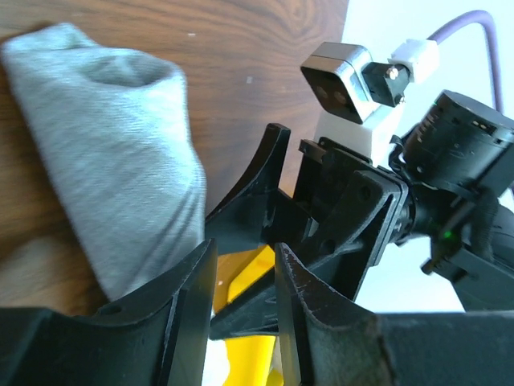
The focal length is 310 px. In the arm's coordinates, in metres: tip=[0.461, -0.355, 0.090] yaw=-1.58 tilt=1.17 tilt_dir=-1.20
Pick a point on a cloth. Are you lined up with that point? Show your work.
Cloth: pixel (104, 108)
Where the gripper would land if it went straight down: (130, 213)
Error right in the picture ≈ -0.029 m
Error up in the picture ≈ 0.068 m
Picture right, in the arm's axes = (cos(yaw), sin(yaw)) = (cos(-1.58), sin(-1.58)) = (-0.009, -1.000)
Picture up, in the arm's axes = (-sin(yaw), cos(yaw)) = (1.000, -0.009)
Move = error right × picture right + error up × picture up = -0.029 × (-0.009, -1.000) + 0.068 × (1.000, -0.009) = (0.068, 0.028) m
New position = tip + move = (0.461, -0.355) + (0.068, 0.028) = (0.529, -0.327) m
Distance to move = √(0.068² + 0.028²) = 0.074 m
Lined up (within 0.02 m)? 0.074 ≥ 0.02, so no
